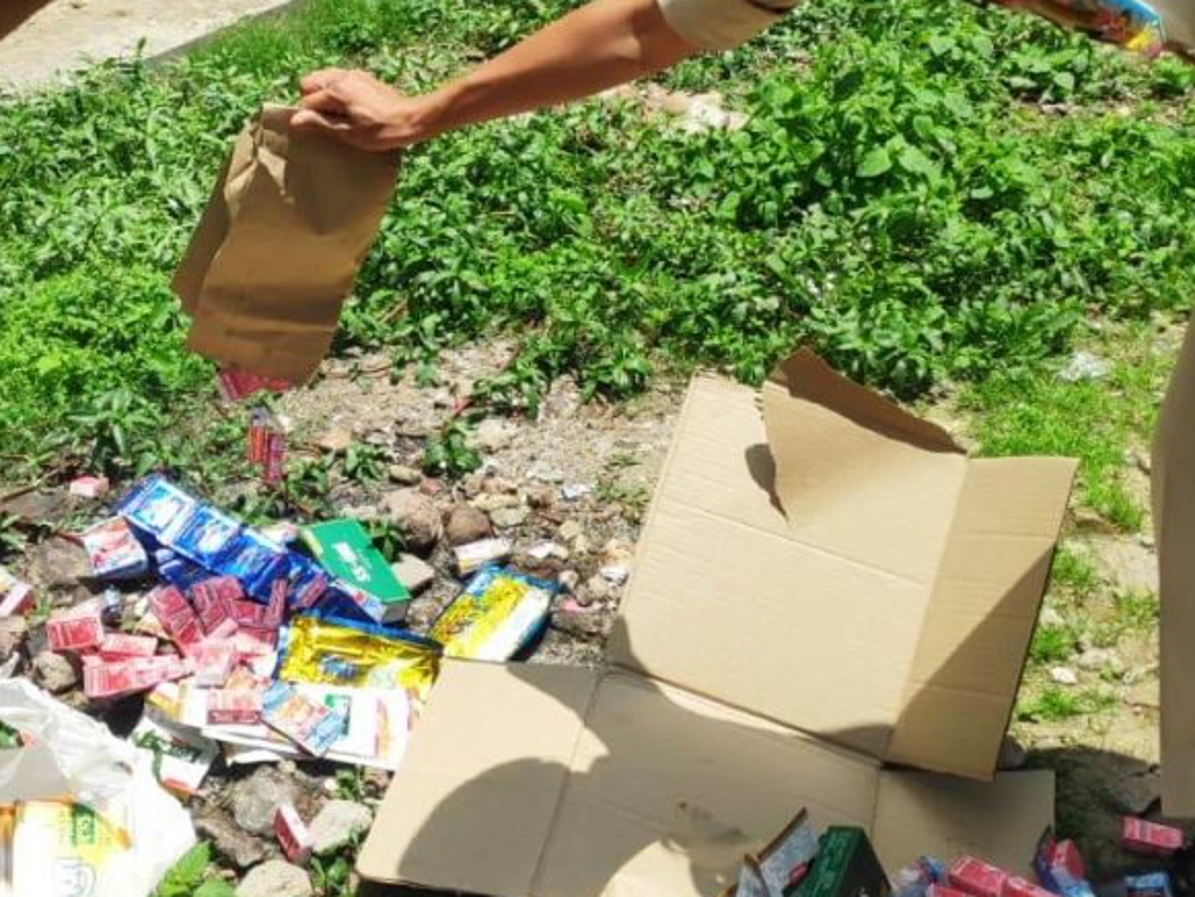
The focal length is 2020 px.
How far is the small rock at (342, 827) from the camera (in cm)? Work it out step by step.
Opposite edges: (306, 827), (370, 827)
Actual size: about 9.1 cm
Size in the image = 370 - 306 = 64 px
Depth = focal length * actual size / size in the image = 2020 * 9.1 / 64 = 287.2 cm
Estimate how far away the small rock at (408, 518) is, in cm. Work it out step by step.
Opposite edges: (414, 487), (414, 554)
Actual size: about 12.0 cm
Size in the image = 554 - 487 = 67 px
Depth = focal length * actual size / size in the image = 2020 * 12.0 / 67 = 361.8 cm
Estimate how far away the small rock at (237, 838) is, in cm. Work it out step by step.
Opposite edges: (193, 809), (267, 858)
Actual size: about 12.6 cm
Size in the image = sqrt((267 - 193)^2 + (858 - 809)^2) = 89 px
Depth = focal length * actual size / size in the image = 2020 * 12.6 / 89 = 286.0 cm
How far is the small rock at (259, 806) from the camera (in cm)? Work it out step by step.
Opposite edges: (265, 765), (266, 838)
Actual size: about 10.6 cm
Size in the image = sqrt((266 - 265)^2 + (838 - 765)^2) = 73 px
Depth = focal length * actual size / size in the image = 2020 * 10.6 / 73 = 293.3 cm
